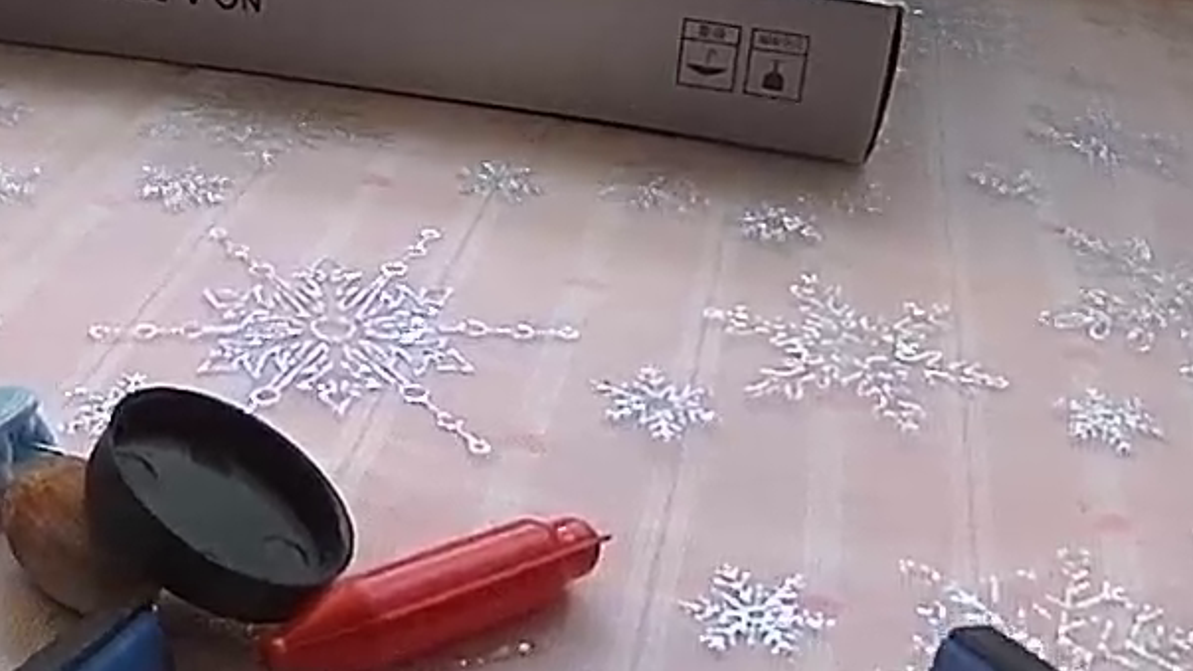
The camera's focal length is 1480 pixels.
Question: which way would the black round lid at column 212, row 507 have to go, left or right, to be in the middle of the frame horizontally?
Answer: right

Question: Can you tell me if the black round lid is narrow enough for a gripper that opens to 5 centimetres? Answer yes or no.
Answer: yes

